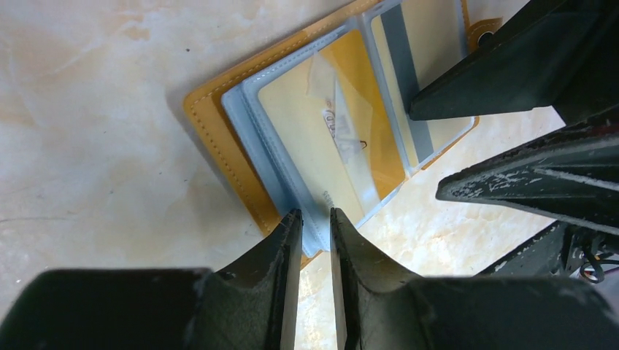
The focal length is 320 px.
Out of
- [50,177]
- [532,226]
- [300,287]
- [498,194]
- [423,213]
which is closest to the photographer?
[50,177]

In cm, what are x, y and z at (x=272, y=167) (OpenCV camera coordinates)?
(-1.8, -0.3, 13.2)

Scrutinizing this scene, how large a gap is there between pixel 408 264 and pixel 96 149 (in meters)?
0.194

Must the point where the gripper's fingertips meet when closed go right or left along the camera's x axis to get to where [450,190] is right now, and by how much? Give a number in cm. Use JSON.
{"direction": "right", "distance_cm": 5.5}

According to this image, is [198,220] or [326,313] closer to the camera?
[198,220]

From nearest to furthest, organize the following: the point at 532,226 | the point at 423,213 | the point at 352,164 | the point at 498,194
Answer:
the point at 498,194 < the point at 352,164 < the point at 423,213 < the point at 532,226

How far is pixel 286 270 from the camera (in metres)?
0.078

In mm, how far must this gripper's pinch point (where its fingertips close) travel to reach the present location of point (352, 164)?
30

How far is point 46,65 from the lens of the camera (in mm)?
95

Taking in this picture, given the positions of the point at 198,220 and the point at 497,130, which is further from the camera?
the point at 497,130

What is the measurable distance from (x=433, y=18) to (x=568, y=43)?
0.058 metres

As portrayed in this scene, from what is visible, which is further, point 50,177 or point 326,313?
point 326,313

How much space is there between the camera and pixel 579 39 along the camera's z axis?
0.133m

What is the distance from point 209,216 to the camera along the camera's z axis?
13.5 cm

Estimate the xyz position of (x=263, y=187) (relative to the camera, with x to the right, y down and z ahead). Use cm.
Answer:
(-2.2, 0.5, 13.7)

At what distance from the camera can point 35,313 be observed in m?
0.031

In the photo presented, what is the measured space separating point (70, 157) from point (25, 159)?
0.037 feet

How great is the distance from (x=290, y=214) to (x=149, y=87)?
7.1 cm

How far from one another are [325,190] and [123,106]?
86mm

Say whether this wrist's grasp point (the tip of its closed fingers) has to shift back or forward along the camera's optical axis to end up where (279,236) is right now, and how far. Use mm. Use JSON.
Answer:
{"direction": "back", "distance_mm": 44}

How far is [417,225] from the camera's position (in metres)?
0.213

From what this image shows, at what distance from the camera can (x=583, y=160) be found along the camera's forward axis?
0.111 m

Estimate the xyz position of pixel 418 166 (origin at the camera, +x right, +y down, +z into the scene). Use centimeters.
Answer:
(6.1, -0.5, 18.4)

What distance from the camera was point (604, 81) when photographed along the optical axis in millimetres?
137

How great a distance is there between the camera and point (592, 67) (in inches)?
5.55

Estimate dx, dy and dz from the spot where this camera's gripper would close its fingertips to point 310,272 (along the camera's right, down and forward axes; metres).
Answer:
(-0.002, 0.035, 0.025)

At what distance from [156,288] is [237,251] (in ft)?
0.390
